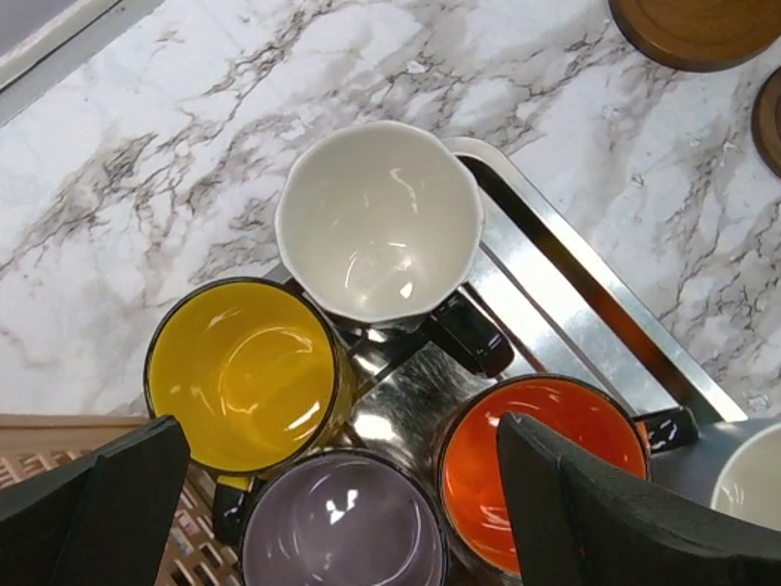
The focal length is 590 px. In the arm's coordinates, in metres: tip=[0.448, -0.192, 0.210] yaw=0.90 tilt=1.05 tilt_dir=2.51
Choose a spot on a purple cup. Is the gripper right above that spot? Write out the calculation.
Purple cup: at (344, 558)
Where the gripper would land: (374, 443)
Offset right in the image ≈ -0.016 m
Offset up in the image ≈ -0.063 m
Image right, in the arm's axes = (cos(yaw), sin(yaw)) = (cos(0.90), sin(0.90)) = (0.622, 0.783)
Image up, in the arm's axes = (-sin(yaw), cos(yaw)) = (-0.783, 0.622)
Move = offset right × image right + offset up × image up = -0.016 × (0.622, 0.783) + (-0.063) × (-0.783, 0.622) = (0.039, -0.052) m
New position = tip + move = (0.448, -0.192) + (0.039, -0.052) = (0.487, -0.244) m
Length of the move = √(0.039² + (-0.052)²) = 0.065 m
Lined up (within 0.02 m)? 0.065 ≥ 0.02, so no
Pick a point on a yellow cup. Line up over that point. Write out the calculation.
Yellow cup: at (246, 362)
Where the gripper would land: (374, 443)
Offset right in the image ≈ -0.072 m
Offset up in the image ≈ 0.046 m
Image right, in the arm's axes = (cos(yaw), sin(yaw)) = (cos(0.90), sin(0.90)) = (0.622, 0.783)
Image up, in the arm's axes = (-sin(yaw), cos(yaw)) = (-0.783, 0.622)
Move = offset right × image right + offset up × image up = -0.072 × (0.622, 0.783) + 0.046 × (-0.783, 0.622) = (-0.081, -0.028) m
New position = tip + move = (0.448, -0.192) + (-0.081, -0.028) = (0.367, -0.220) m
Length of the move = √((-0.081)² + (-0.028)²) = 0.086 m
Lined up to begin with (within 0.02 m)? 0.086 ≥ 0.02, so no
